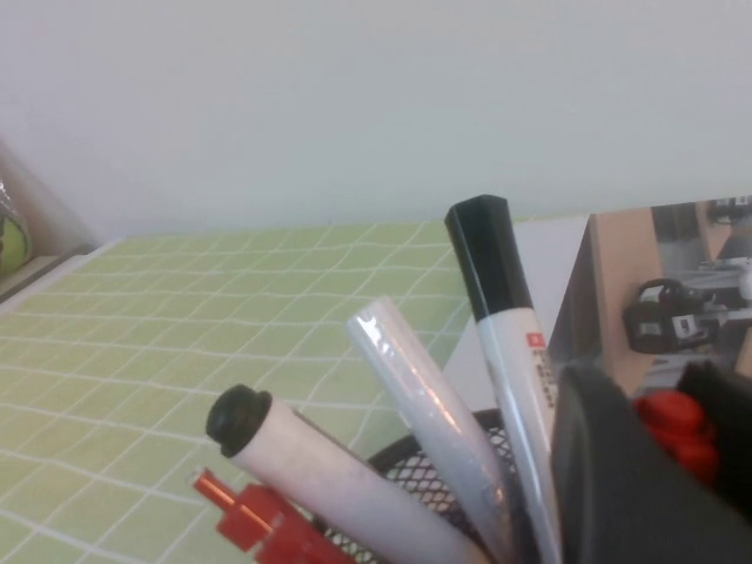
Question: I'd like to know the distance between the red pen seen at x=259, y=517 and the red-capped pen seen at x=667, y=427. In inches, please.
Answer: It's about 3.0 in.

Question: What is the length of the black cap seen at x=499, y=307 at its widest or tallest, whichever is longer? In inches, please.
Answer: It's 1.1 in long.

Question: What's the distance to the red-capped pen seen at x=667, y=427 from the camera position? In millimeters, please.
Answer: It's roughly 91 mm from the lens.

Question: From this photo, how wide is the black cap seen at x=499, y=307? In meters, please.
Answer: The black cap seen at x=499, y=307: about 0.014 m.

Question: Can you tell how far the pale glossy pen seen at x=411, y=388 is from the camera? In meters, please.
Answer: 0.146 m, roughly.

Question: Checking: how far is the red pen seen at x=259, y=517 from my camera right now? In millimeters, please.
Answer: Around 133 mm.

